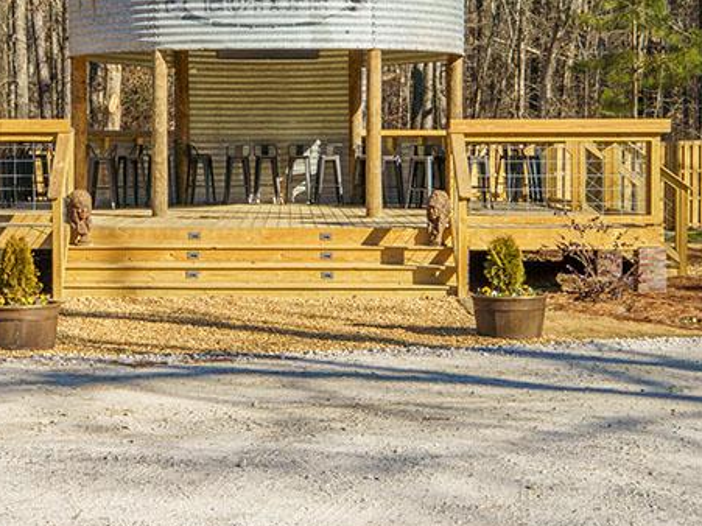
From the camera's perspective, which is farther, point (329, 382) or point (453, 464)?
point (329, 382)

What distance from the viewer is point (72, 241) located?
1430cm

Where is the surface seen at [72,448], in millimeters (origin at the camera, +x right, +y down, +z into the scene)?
(-1362, 909, 7478)

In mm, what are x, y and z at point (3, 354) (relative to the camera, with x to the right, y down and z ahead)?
(-2553, 671, 11206)

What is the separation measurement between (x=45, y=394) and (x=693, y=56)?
17.8 meters

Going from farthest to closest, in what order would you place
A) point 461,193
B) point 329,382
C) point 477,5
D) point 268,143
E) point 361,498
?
1. point 477,5
2. point 268,143
3. point 461,193
4. point 329,382
5. point 361,498

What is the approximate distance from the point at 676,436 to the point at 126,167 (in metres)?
12.4

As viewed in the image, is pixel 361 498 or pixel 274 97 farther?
pixel 274 97

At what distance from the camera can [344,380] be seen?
9.91m

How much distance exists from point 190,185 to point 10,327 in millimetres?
8312

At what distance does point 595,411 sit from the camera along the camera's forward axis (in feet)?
28.4

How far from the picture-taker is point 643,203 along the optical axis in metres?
15.2

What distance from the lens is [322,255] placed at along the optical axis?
47.0 feet

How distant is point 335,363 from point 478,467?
3750 millimetres

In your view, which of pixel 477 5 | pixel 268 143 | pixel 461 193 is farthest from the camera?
pixel 477 5

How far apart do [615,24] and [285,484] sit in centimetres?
2043

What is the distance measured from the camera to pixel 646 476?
692 cm

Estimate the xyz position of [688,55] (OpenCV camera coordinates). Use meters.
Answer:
(5.42, -3.35, 24.96)

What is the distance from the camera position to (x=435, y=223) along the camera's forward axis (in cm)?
1421

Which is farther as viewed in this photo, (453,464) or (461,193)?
(461,193)

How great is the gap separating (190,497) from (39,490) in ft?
2.17

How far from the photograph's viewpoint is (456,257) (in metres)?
14.2

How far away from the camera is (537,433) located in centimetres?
796
